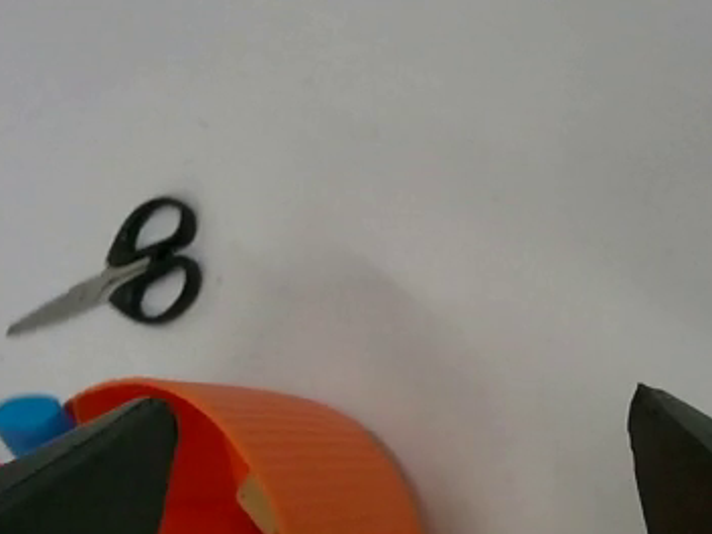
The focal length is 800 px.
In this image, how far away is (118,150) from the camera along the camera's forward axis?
0.45 metres

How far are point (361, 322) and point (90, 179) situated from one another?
20.7cm

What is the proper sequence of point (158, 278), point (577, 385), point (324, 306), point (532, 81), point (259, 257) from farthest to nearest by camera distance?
point (158, 278) > point (259, 257) > point (324, 306) > point (532, 81) > point (577, 385)

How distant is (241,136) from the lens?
0.39 m

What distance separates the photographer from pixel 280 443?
24.7 cm

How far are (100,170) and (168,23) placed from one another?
0.09 m

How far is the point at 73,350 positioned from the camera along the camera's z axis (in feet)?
1.45

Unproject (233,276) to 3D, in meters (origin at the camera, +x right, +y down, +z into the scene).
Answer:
(-0.057, 0.005, 0.381)

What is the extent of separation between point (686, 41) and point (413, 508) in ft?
0.64

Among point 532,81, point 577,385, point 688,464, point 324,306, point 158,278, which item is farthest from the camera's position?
point 158,278

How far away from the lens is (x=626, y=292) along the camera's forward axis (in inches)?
10.62

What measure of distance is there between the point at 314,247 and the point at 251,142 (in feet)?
0.23

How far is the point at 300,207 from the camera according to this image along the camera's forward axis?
1.195 ft

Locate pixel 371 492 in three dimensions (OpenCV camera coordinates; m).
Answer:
(0.005, 0.077, 0.269)

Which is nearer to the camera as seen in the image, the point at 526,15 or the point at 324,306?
the point at 526,15

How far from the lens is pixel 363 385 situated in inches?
12.86

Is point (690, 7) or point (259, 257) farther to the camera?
point (259, 257)

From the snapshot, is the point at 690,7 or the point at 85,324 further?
the point at 85,324

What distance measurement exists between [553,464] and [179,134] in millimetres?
257

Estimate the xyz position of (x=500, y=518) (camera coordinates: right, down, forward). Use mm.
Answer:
(52, 91, 281)

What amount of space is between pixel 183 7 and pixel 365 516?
11.76 inches

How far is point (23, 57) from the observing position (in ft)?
1.71

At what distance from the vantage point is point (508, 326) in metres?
0.29
